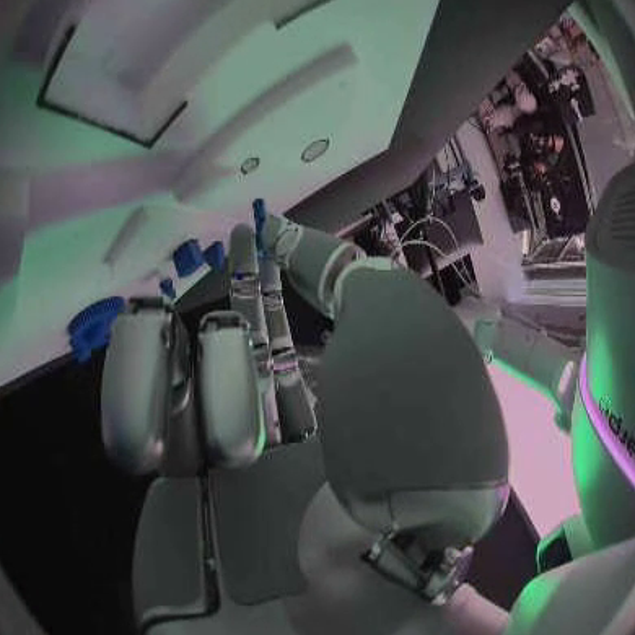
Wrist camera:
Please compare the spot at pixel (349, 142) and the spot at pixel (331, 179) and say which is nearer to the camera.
the spot at pixel (349, 142)
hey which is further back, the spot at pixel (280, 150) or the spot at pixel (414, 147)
the spot at pixel (414, 147)
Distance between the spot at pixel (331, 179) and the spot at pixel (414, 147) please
about 14.2 cm
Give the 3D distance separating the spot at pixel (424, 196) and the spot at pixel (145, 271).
about 70.0 cm
